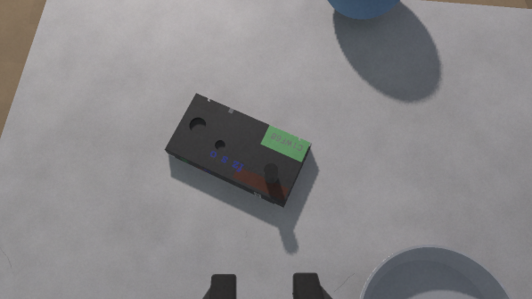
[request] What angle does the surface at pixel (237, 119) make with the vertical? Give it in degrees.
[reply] 90°
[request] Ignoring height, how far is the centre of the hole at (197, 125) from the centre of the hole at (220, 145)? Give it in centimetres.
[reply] 2 cm
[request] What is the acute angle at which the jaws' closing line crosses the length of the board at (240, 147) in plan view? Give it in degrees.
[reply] 27°
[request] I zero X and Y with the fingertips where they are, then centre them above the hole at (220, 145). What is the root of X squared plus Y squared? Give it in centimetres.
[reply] 10 cm
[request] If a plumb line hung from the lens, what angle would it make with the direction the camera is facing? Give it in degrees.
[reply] 17°
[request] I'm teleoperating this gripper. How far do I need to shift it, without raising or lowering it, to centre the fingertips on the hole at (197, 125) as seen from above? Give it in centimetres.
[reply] 12 cm
